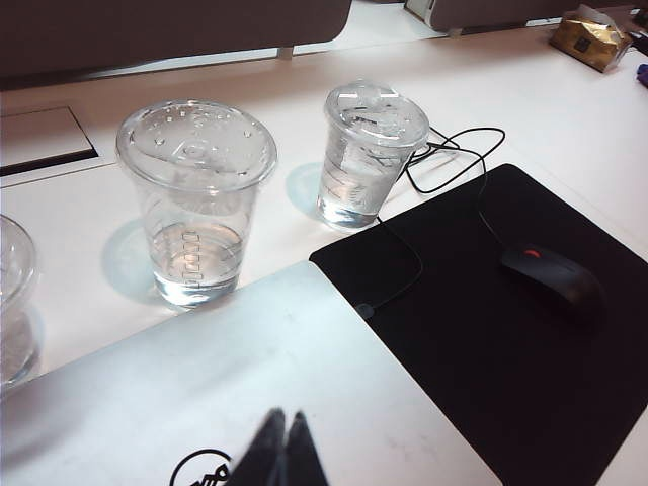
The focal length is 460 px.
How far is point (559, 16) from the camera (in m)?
1.114
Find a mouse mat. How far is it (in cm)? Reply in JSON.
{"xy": [506, 334], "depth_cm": 42.3}
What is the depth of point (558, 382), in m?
0.396
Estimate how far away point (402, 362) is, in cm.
37.2
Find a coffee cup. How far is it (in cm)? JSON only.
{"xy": [195, 201], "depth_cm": 27.8}
